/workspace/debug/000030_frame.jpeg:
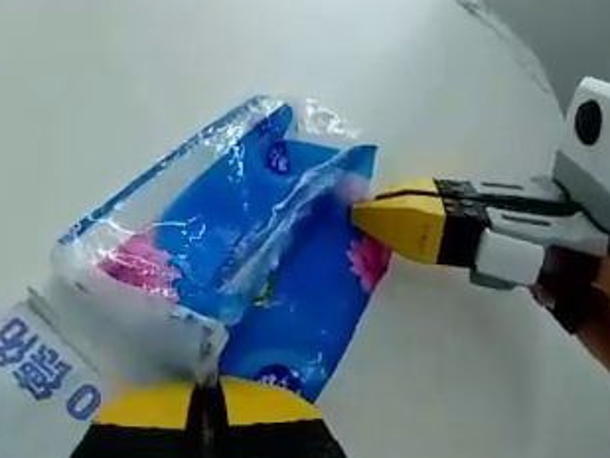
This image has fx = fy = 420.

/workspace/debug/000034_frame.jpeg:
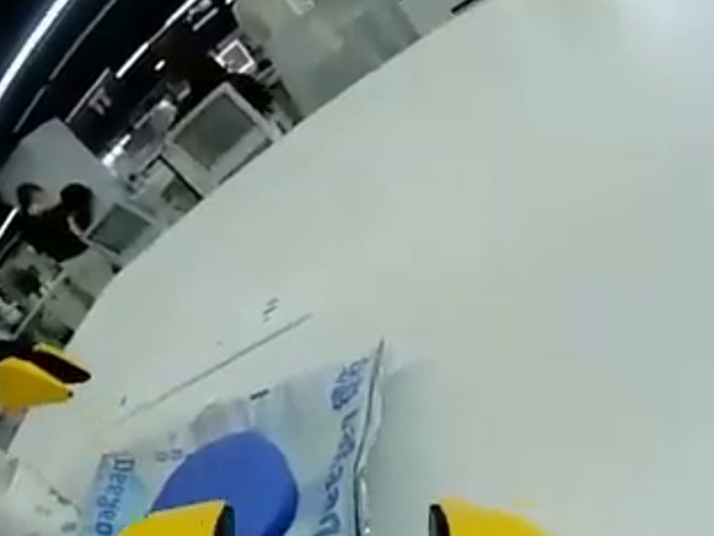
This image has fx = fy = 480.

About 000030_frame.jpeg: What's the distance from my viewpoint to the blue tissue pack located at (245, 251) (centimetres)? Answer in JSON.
{"estimate_cm": 13.4}
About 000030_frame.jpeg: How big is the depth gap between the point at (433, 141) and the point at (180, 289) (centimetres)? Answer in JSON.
{"estimate_cm": 23.3}
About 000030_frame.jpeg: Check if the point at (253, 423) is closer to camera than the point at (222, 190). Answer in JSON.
{"estimate": true}
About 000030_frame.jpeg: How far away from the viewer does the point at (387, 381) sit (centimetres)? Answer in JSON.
{"estimate_cm": 19.4}
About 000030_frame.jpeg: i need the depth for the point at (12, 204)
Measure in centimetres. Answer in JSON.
{"estimate_cm": 13.7}
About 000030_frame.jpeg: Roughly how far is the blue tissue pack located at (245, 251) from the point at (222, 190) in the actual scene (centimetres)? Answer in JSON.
{"estimate_cm": 2.7}
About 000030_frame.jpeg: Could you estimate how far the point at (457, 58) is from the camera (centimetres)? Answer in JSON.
{"estimate_cm": 55.3}
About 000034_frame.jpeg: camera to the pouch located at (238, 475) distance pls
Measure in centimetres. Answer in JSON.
{"estimate_cm": 21.0}
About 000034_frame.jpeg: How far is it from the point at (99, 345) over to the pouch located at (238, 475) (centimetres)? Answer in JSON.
{"estimate_cm": 57.4}
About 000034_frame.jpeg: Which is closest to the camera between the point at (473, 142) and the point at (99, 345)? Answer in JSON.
{"estimate": "point at (473, 142)"}
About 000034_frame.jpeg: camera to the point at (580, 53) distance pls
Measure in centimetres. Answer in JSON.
{"estimate_cm": 33.5}
